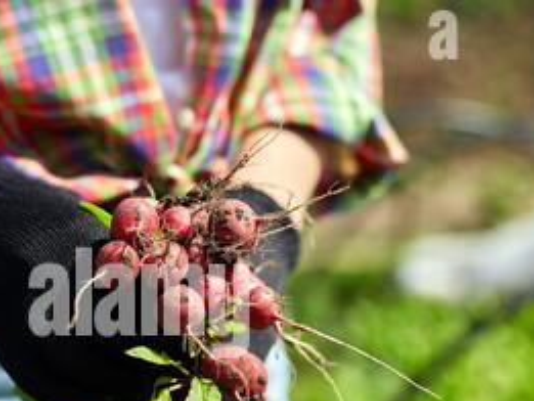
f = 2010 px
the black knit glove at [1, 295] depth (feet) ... 4.2
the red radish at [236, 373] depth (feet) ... 4.1
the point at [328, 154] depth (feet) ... 5.0
